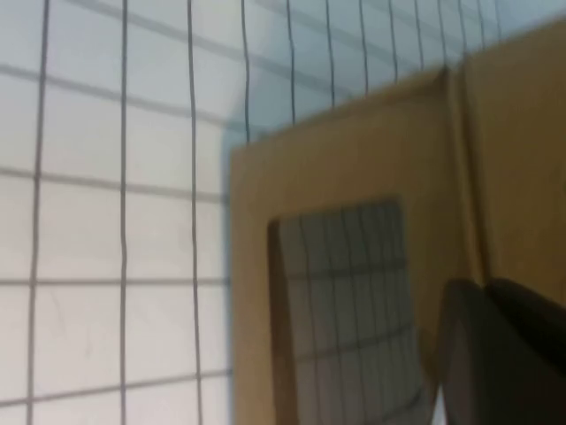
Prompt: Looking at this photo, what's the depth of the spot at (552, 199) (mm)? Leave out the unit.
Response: 186

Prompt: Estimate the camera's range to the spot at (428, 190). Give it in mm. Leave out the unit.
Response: 219

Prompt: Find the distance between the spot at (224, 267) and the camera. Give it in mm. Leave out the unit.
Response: 303

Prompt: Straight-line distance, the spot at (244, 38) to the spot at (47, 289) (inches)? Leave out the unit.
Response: 8.2

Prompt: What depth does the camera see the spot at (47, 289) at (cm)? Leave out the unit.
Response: 23.5

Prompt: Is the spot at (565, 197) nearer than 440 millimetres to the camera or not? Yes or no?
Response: yes

